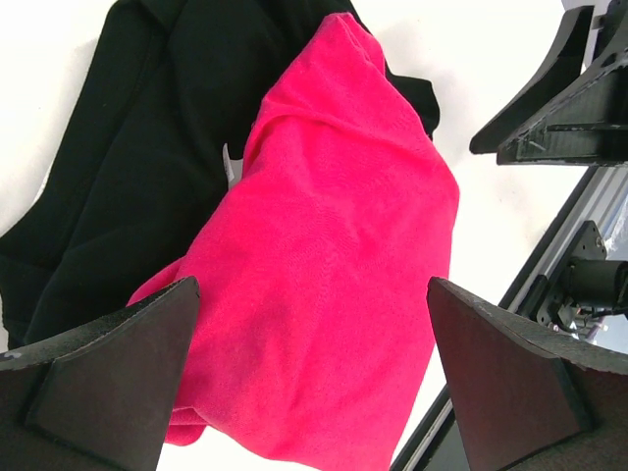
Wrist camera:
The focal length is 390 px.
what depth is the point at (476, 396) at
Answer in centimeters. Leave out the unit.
10.5
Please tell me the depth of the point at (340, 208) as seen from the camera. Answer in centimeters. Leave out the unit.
20.7
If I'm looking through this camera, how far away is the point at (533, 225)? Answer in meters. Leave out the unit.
0.488
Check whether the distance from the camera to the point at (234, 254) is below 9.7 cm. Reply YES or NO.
NO
